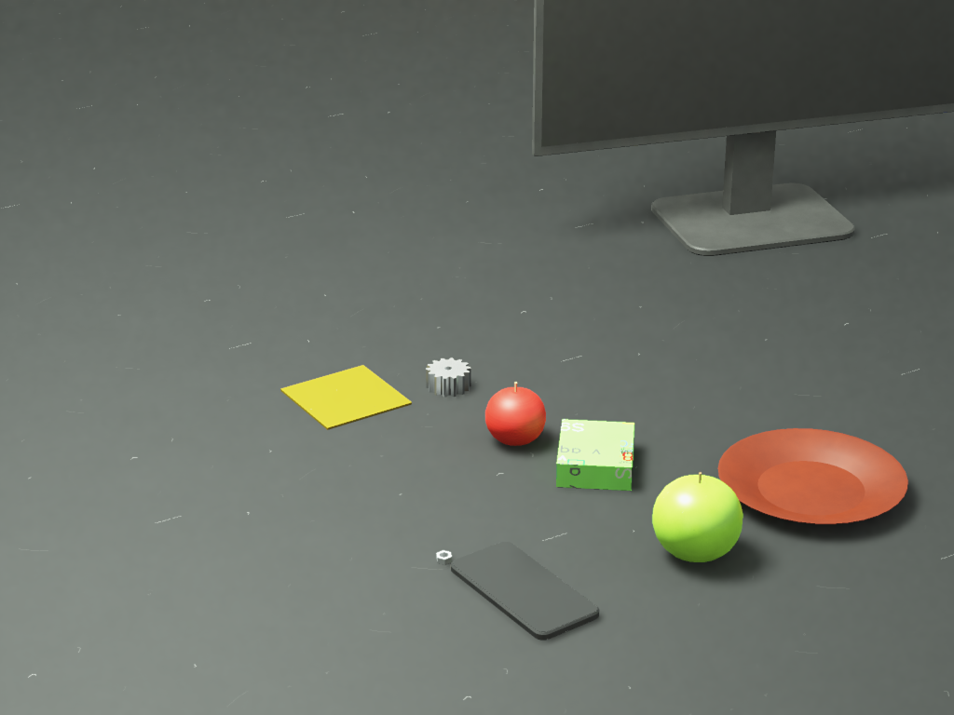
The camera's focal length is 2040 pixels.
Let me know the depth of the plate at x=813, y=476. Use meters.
1.98 m
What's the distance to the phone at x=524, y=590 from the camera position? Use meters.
1.80 m
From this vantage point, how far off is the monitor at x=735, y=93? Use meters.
2.46 m
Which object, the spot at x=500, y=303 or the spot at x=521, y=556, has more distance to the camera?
The spot at x=500, y=303
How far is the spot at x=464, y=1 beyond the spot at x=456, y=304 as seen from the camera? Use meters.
1.03 m
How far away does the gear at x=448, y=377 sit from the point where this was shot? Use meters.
2.13 m
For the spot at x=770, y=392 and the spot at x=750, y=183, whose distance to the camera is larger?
The spot at x=750, y=183
